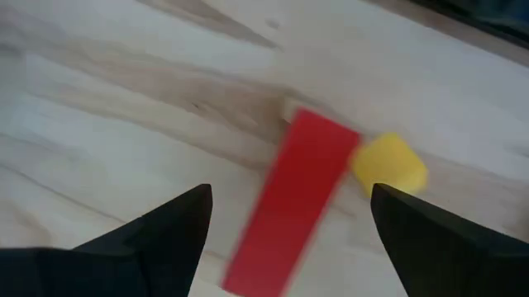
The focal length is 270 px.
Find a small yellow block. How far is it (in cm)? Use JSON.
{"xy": [388, 165], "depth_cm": 14.8}
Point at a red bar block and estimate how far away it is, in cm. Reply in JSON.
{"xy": [289, 205], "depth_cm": 11.5}
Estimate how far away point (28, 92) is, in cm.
15.5
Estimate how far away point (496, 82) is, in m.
0.148
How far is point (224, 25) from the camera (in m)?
0.146
